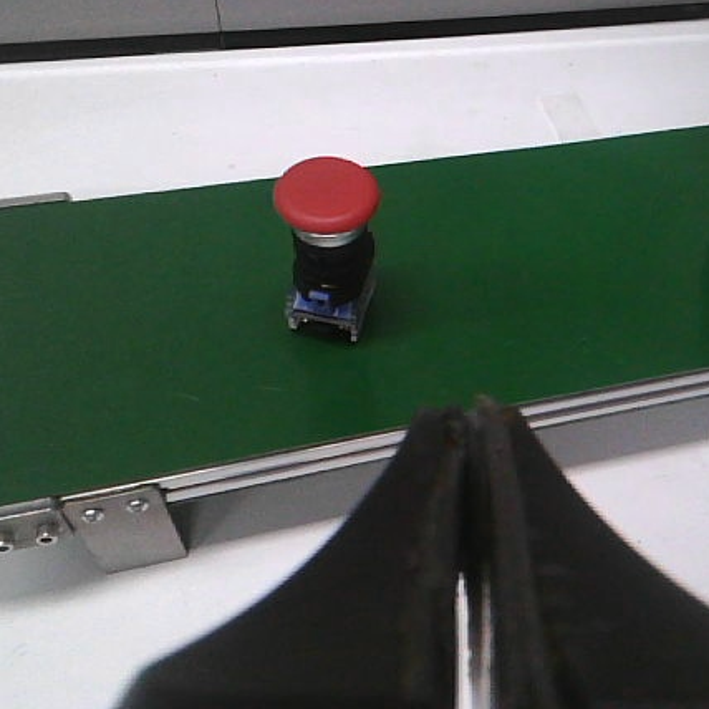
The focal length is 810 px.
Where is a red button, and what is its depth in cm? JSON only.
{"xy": [325, 194], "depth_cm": 29.3}
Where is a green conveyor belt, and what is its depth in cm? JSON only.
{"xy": [116, 345], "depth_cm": 33.2}
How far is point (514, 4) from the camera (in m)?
0.60
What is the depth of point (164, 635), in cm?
33.0
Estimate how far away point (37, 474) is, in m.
0.29
